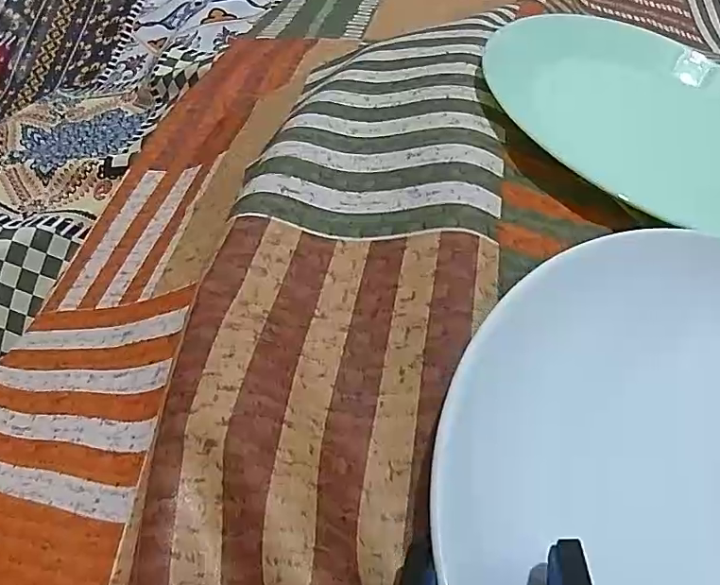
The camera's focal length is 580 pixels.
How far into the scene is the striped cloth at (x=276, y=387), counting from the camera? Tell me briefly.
The estimated depth of the striped cloth at (x=276, y=387) from the camera is 146 mm.

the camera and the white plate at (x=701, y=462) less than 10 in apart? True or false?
True

